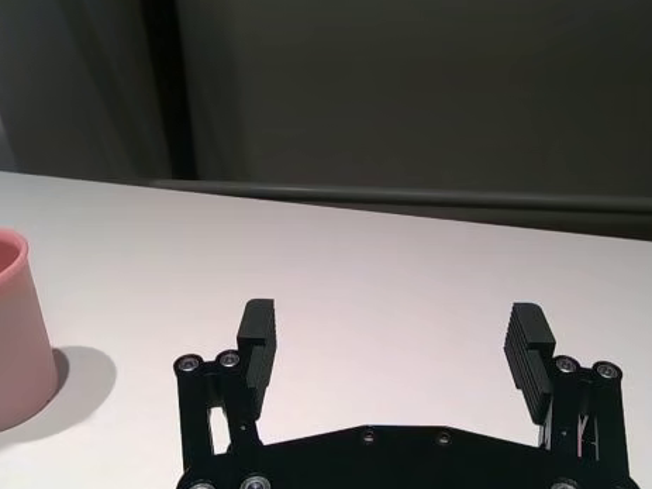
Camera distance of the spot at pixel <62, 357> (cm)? The spot at pixel <62, 357> sits about 32.5cm away.
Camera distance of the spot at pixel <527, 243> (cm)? The spot at pixel <527, 243> sits about 41.7cm away.
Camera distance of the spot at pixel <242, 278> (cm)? The spot at pixel <242, 278> sits about 38.9cm away.
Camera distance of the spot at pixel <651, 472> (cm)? The spot at pixel <651, 472> sits about 24.0cm away.
